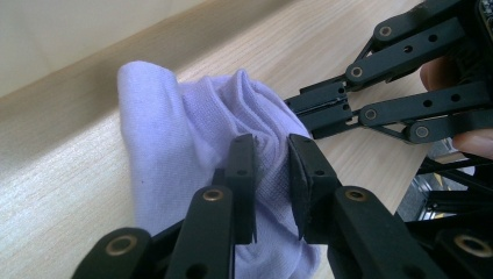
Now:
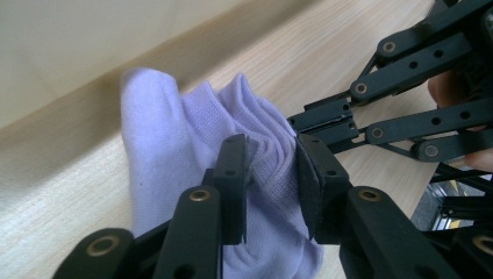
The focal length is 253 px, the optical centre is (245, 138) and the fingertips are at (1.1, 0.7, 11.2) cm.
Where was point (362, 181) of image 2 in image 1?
[354, 167]
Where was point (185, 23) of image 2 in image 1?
[183, 2]
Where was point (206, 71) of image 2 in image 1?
[203, 52]
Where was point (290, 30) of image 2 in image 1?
[287, 16]
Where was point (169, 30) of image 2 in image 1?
[167, 9]
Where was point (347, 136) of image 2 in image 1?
[341, 117]
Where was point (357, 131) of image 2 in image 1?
[351, 113]
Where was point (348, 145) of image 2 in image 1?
[342, 127]
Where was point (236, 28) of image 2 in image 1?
[234, 11]
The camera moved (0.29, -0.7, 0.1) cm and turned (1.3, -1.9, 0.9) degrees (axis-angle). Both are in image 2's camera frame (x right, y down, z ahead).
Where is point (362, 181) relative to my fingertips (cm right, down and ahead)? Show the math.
In image 1: (354, 167)
Lens distortion: small
With the camera's turn undone = (354, 167) rotated by (-1.3, 1.9, -0.9) degrees = (365, 172)
Shift in y = 172 - 181 = -9 px, too small to triangulate
Depth by eye ≈ 16.8 cm
Right of the camera = (x - centre x) × depth / focal length = (362 - 245) × 16.8 / 253 = 7.8 cm
Down from the camera = (y - centre y) × depth / focal length = (181 - 138) × 16.8 / 253 = 2.9 cm
Offset = (right, down, depth) - fingertips = (7.8, 2.9, 16.8) - (1.1, 0.7, 11.2) = (6.7, 2.2, 5.6) cm
Between the fingers? no
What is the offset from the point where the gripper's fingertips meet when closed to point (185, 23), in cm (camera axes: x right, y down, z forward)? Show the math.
In image 1: (183, 2)
Lens distortion: small
With the camera's turn undone = (183, 2) rotated by (-1.3, 1.9, -0.9) degrees = (190, 11)
Shift in y = 11 - 23 = -12 px
Pixels from centre = 11 - 138 = -127 px
Depth = (focal length × move down - pixels from centre × move ahead) / shift = (253 × (-0.7) - (-127) × 0.1) / (-12) = (-177.1 - (-12.7)) / (-12) = -164.4 / (-12) = 13.7 cm
Right of the camera = (x - centre x) × depth / focal length = (185 - 245) × 13.7 / 253 = -3.2 cm
Down from the camera = (y - centre y) × depth / focal length = (23 - 138) × 13.7 / 253 = -6.2 cm
Offset = (right, down, depth) - fingertips = (-3.2, -6.2, 13.7) - (1.1, 0.7, 11.2) = (-4.3, -6.9, 2.5) cm
Between the fingers? no
